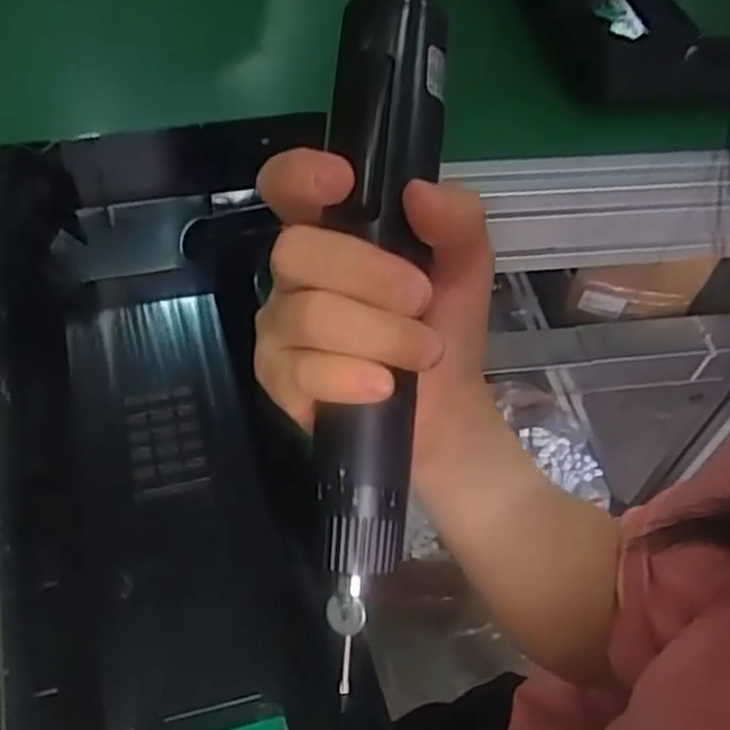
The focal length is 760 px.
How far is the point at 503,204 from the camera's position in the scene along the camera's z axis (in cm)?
57.5

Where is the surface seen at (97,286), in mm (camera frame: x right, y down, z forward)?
(-162, -47, 456)

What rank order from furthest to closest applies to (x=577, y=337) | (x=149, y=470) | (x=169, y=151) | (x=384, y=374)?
(x=577, y=337), (x=169, y=151), (x=149, y=470), (x=384, y=374)

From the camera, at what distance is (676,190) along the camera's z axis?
0.603 m

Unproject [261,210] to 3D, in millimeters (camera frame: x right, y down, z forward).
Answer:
(-67, -99, 491)

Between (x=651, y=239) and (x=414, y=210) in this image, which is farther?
(x=651, y=239)

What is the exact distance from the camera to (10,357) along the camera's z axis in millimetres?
403

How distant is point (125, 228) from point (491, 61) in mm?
788

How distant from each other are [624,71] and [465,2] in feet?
1.624

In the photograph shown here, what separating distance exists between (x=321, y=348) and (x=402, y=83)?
9.2 centimetres

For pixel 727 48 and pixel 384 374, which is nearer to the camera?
pixel 384 374

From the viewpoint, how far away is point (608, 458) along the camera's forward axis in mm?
1442

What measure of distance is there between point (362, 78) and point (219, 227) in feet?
0.803

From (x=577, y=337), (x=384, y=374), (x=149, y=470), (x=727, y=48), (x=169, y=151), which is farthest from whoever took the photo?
(x=577, y=337)

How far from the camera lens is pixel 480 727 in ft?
1.640

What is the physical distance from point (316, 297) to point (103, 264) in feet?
0.857

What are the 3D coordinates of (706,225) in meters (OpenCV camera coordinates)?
(0.278, -0.113, 0.632)

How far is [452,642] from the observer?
1114mm

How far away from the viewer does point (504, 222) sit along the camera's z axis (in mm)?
588

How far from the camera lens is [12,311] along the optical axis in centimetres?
42.6

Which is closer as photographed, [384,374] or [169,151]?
[384,374]

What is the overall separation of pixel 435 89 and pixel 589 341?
1151 millimetres

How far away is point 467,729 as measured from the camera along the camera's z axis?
0.500 meters
